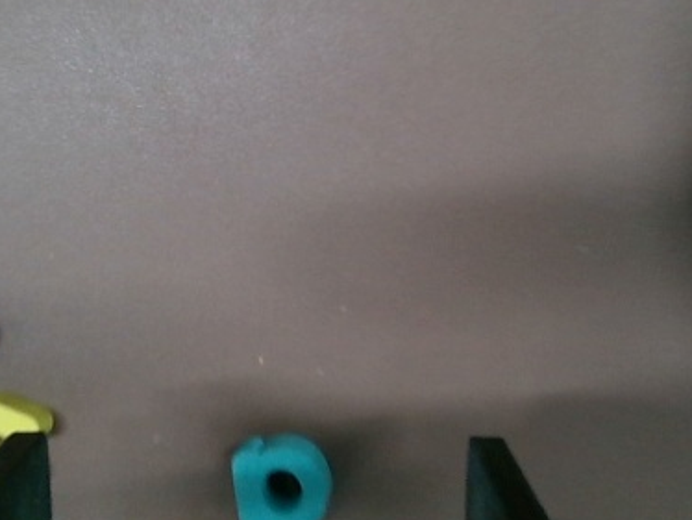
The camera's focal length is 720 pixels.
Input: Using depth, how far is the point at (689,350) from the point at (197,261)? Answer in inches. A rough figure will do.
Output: Approximately 5 inches.
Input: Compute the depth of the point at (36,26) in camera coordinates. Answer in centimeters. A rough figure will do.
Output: Close to 18 centimeters.
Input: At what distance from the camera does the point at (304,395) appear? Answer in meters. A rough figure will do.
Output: Looks like 0.19 meters.
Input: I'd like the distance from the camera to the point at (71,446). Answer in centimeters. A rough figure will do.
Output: Roughly 20 centimeters.
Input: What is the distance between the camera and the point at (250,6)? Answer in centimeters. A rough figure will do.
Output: That's 18 centimeters.
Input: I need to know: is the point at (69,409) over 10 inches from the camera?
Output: No.
